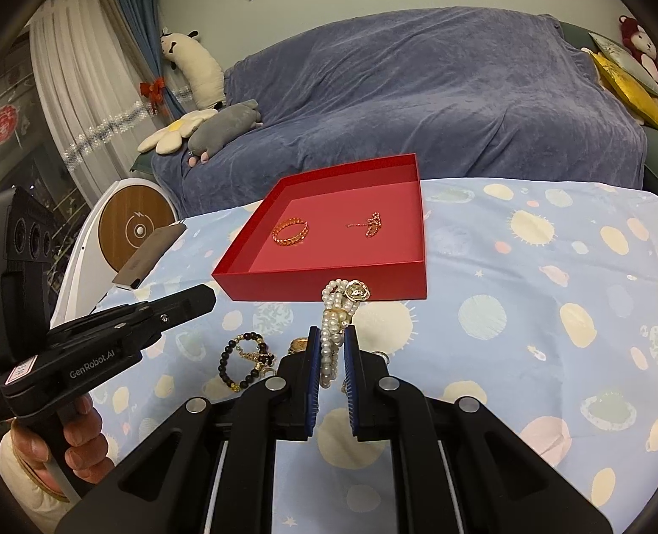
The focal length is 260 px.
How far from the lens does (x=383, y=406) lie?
72 mm

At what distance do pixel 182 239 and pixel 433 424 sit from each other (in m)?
0.599

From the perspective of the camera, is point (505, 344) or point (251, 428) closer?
point (251, 428)

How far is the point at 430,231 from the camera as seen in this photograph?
297mm

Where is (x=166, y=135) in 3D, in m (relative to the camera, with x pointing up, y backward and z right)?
(0.714, -1.083, -0.886)

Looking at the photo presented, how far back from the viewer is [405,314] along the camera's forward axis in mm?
233

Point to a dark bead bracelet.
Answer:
[243,363]

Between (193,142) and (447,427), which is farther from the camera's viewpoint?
(193,142)

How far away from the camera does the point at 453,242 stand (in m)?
0.273

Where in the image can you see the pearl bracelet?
(336,321)

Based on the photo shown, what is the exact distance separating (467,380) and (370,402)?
142 millimetres

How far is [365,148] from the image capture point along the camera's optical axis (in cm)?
77.2

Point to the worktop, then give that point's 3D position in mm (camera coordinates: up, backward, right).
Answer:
(544, 287), at (-21, -191, 211)

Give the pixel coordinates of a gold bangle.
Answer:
(290, 232)

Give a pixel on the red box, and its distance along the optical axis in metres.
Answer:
(296,286), 0.269 metres

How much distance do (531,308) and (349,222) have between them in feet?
0.851

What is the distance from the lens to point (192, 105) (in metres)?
1.508

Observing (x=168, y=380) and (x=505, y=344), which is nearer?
(x=505, y=344)

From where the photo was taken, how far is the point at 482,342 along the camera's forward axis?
0.186 m

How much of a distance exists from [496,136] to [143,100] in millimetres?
1961

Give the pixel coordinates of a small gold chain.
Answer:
(373, 225)

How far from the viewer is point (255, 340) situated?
0.864 feet

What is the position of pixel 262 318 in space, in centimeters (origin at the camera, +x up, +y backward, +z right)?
(-5.8, -28.4, -7.5)
